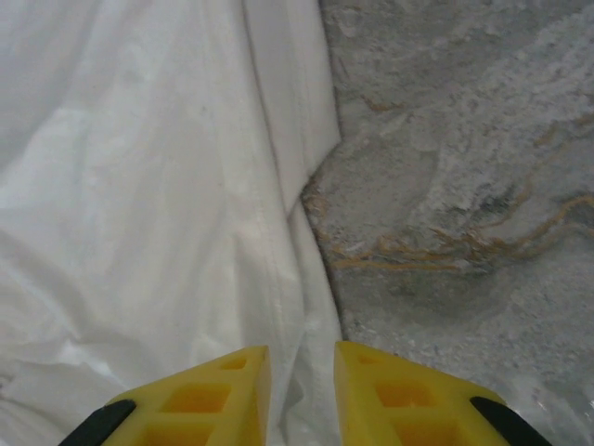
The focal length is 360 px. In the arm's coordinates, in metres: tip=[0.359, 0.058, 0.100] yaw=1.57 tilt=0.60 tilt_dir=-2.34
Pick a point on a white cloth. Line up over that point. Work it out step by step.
White cloth: at (168, 127)
Where the gripper would land: (380, 291)
Gap right in the picture: about -0.124 m
Gap up in the picture: about 0.090 m
Picture right, in the arm's axes = (cos(yaw), sin(yaw)) = (cos(1.57), sin(1.57)) = (0.001, 1.000)
Picture up, in the arm's axes = (-sin(yaw), cos(yaw)) = (-1.000, 0.001)
Move = gap right * picture right + gap up * picture up = -0.124 * (0.001, 1.000) + 0.090 * (-1.000, 0.001) = (-0.090, -0.124) m
Target = tip + move = (0.359, 0.058) + (-0.090, -0.124) = (0.269, -0.066) m
Length of the move = sqrt((-0.090)^2 + (-0.124)^2) = 0.153 m
Already lined up (within 0.02 m)? 0.153 >= 0.02, so no
